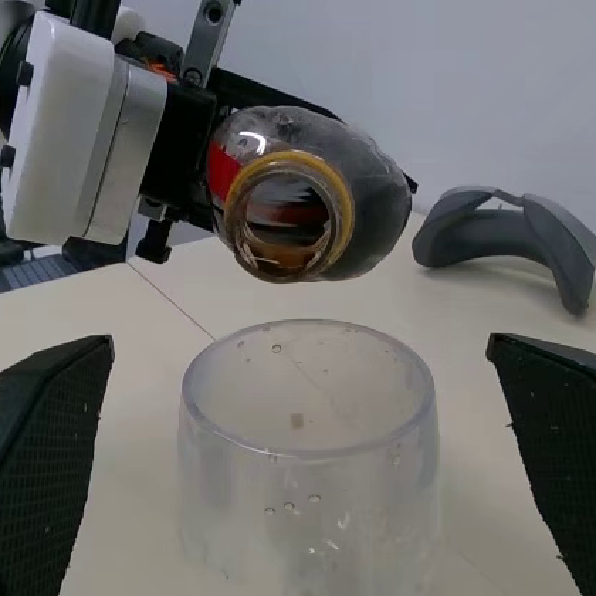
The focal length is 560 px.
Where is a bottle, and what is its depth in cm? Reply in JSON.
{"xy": [335, 186], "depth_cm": 12.8}
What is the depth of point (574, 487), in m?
0.077
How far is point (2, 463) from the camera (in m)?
0.061
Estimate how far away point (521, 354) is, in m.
0.092
